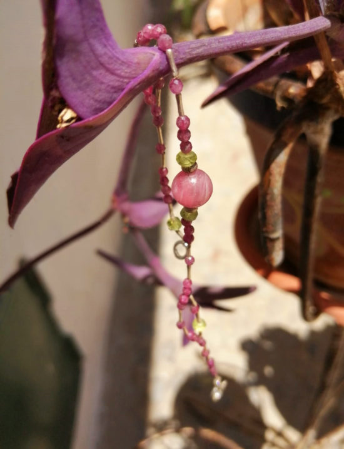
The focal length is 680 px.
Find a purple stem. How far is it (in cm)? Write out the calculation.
Pixel: (129, 151)
Opposite edges: (119, 195), (142, 100)
Size in the image = sqrt((142 - 119)^2 + (195 - 100)^2) = 98 px
True size: about 3.3 cm
Distance = focal length * true size / size in the image = 680 * 3.3 / 98 = 22.9 cm
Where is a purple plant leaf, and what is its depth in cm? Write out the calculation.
Pixel: (143, 211)
Opposite edges: (117, 208), (167, 212)
Size in the image = sqrt((167 - 117)^2 + (212 - 208)^2) = 50 px
True size: about 1.7 cm
Distance = focal length * true size / size in the image = 680 * 1.7 / 50 = 23.1 cm
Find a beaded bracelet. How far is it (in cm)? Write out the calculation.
Pixel: (181, 190)
Opposite edges: (159, 24), (212, 399)
Size in the image = sqrt((212 - 159)^2 + (399 - 24)^2) = 379 px
True size: about 9.2 cm
Distance = focal length * true size / size in the image = 680 * 9.2 / 379 = 16.5 cm
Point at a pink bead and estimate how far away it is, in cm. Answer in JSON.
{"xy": [192, 188], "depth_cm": 16.5}
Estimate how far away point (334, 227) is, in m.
0.236
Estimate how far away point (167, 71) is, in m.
0.153
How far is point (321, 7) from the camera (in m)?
0.170
